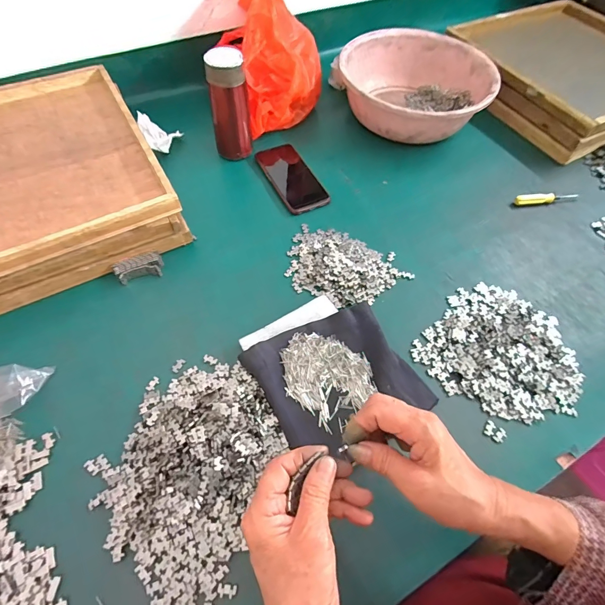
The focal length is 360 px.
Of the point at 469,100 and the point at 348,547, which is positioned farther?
the point at 469,100

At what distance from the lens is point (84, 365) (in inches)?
17.85

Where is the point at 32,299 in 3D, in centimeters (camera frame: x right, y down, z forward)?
(-36.3, -0.5, 48.4)

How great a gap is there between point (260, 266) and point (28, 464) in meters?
0.361

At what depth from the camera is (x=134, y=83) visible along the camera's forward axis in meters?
0.678

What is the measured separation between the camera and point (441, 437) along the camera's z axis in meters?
0.287

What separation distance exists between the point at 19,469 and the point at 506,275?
66.2 cm

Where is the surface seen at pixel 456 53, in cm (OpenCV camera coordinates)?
(31.1, -50.2, 72.5)

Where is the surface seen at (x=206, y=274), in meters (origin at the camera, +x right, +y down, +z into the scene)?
(-0.144, -0.042, 0.538)

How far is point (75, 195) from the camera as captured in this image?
513 mm

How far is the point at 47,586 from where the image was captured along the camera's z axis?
0.333 meters

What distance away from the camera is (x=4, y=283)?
453 millimetres

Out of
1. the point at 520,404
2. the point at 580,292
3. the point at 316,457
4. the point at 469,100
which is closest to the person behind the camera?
the point at 316,457

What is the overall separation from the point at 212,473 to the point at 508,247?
535mm

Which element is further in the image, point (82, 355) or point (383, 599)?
point (82, 355)

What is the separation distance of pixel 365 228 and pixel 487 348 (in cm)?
26.0

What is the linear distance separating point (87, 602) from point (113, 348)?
0.261 meters

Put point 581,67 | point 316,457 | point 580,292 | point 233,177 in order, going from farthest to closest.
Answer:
1. point 581,67
2. point 233,177
3. point 580,292
4. point 316,457

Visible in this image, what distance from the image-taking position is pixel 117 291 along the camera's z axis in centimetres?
50.9

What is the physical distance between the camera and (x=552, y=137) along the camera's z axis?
674mm

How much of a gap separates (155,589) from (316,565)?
194 mm

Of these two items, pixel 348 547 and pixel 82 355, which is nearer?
pixel 348 547

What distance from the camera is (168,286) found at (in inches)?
20.53
